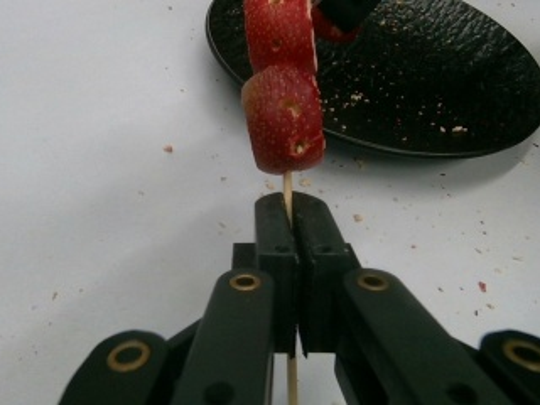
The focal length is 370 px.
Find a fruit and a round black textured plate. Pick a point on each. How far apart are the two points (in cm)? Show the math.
Fruit: at (280, 91), depth ~ 8.6 cm
Round black textured plate: at (434, 88), depth ~ 22.3 cm
Offset across the image ~ 11.4 cm
Depth offset = 22.3 - 8.6 = 13.7 cm
Total distance = sqrt(offset across the image**2 + depth offset**2) = sqrt(11.4**2 + 13.7**2) = 17.8 cm
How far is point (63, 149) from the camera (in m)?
0.175
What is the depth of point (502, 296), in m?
0.151
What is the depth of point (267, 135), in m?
0.091
